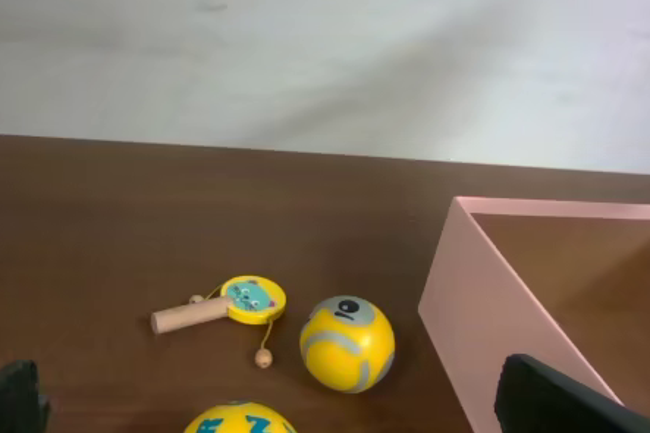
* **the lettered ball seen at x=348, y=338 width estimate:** 2.1 inches
